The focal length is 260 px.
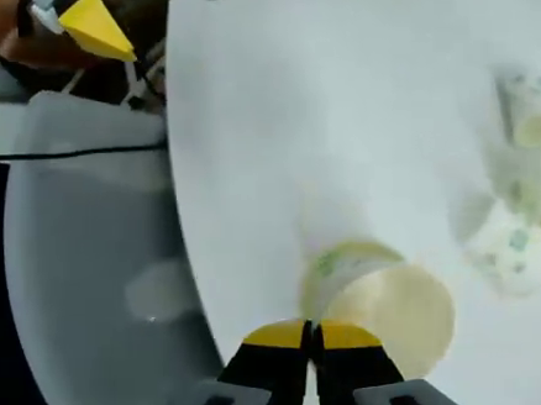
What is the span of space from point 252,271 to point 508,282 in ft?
0.758

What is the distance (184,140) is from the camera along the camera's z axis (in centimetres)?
27.1

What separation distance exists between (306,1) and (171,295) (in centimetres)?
39.8

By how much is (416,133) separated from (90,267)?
336 millimetres

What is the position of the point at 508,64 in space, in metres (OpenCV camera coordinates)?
(0.301, -0.187, 0.198)

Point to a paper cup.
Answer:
[376,301]

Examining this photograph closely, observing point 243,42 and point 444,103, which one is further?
point 243,42

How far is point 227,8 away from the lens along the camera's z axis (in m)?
0.298

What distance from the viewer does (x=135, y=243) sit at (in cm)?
24.5

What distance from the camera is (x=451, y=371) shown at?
6.77 inches

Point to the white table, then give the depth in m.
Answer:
[309,89], 0.248 m

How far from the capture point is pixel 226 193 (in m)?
0.249

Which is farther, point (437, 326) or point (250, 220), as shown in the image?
point (250, 220)

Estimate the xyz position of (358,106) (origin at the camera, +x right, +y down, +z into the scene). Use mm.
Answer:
(84, -94, 234)

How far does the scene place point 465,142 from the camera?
0.204 meters

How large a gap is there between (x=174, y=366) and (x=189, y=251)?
13.7 cm

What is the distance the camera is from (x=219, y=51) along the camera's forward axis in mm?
284

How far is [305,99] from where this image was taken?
24.7 cm

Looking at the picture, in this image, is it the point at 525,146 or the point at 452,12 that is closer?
the point at 525,146
